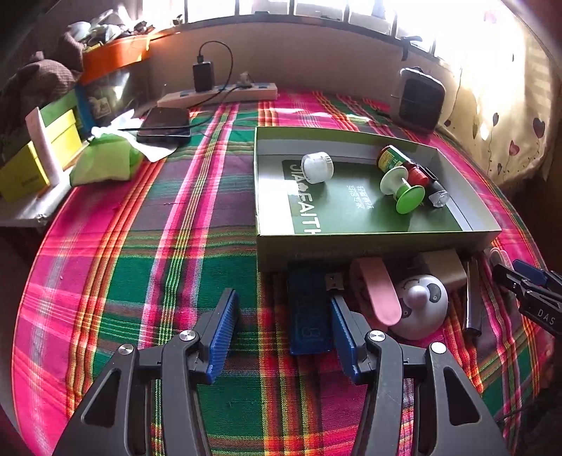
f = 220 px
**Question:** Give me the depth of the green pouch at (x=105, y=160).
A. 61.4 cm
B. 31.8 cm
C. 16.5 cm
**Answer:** C

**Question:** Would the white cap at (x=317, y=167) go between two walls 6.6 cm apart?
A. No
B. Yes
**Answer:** B

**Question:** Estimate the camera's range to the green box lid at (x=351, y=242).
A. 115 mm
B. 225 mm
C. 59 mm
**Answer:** A

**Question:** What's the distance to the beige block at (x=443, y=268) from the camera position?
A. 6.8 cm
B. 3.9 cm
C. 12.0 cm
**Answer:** C

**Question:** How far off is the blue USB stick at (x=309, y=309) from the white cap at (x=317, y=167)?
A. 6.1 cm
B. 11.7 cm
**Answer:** B

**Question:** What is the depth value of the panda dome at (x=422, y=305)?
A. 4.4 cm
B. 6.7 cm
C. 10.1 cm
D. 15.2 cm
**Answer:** C

